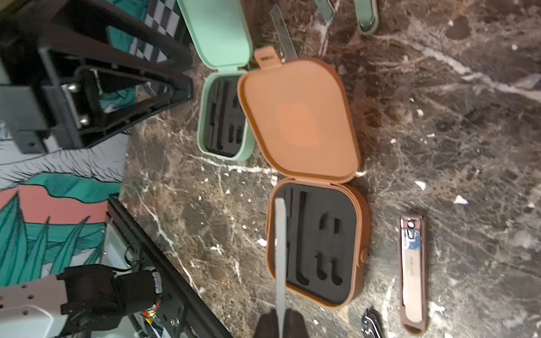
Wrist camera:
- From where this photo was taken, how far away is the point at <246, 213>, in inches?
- 14.1 inches
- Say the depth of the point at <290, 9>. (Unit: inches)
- 12.6 inches
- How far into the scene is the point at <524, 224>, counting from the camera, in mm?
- 176 millimeters
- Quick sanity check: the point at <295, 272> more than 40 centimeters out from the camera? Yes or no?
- no
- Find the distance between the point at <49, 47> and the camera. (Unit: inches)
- 5.5 inches
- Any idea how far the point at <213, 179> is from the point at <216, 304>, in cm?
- 16.7 centimeters
